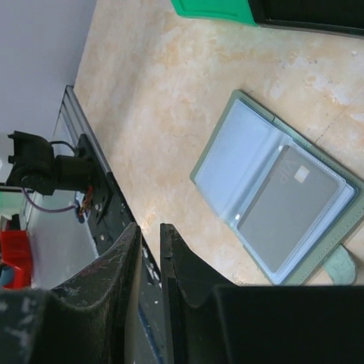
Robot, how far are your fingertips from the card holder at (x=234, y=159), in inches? 6.5 inches.
